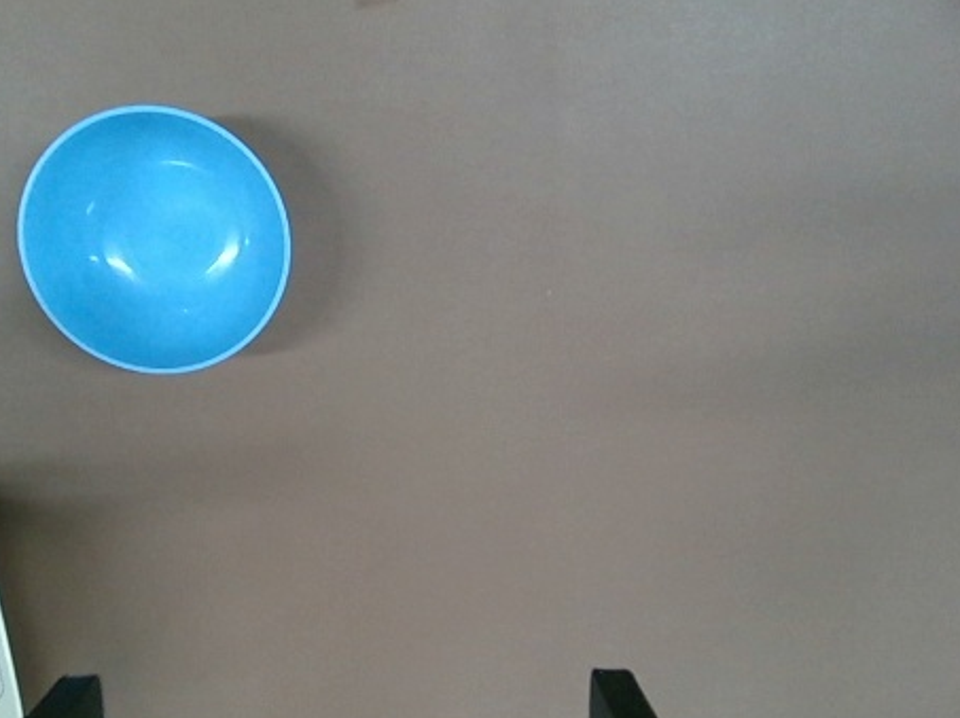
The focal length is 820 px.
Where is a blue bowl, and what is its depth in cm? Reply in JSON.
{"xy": [153, 242], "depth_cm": 45.5}
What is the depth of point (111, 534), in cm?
51.2
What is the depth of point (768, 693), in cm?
58.6
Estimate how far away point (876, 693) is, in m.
0.59
